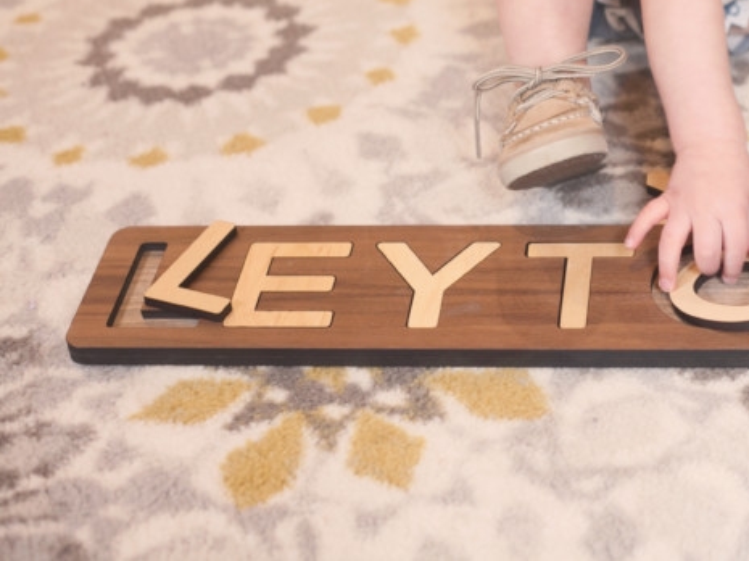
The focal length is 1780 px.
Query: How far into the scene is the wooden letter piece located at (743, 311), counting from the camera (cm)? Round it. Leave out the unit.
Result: 88
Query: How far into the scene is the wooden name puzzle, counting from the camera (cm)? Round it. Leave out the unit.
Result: 90
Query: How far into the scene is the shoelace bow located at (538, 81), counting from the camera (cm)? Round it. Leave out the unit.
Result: 97
